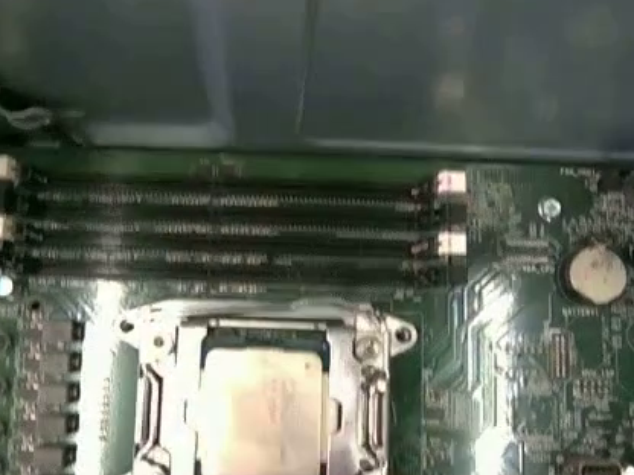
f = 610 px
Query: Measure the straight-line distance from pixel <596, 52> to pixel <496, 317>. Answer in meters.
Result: 0.093
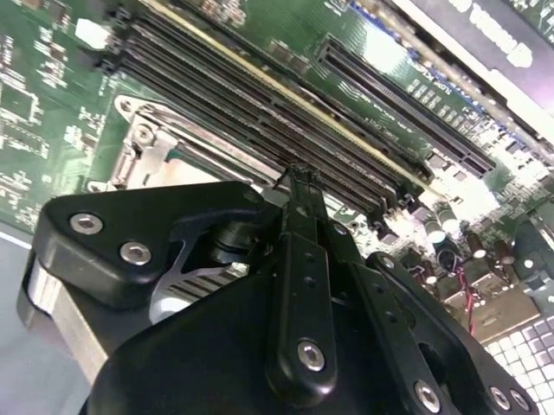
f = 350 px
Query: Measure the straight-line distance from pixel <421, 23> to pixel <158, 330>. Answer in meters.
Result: 0.074
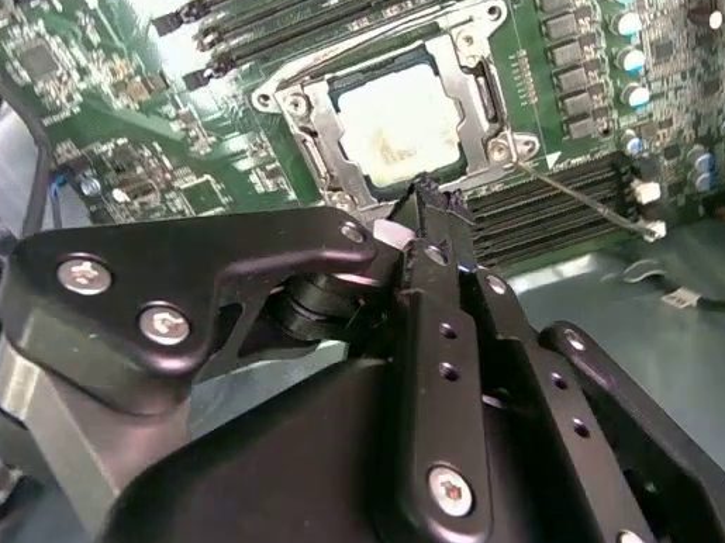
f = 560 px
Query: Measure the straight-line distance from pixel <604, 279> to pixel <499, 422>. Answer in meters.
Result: 0.184
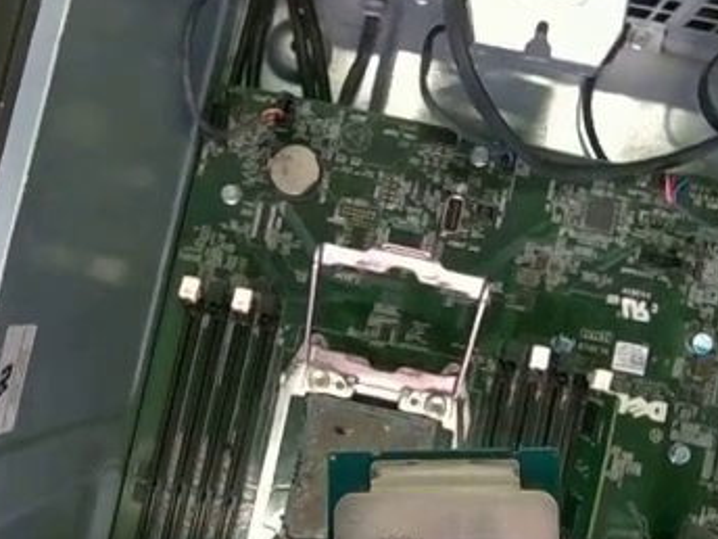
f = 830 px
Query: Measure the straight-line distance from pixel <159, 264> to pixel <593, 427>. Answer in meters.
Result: 0.176
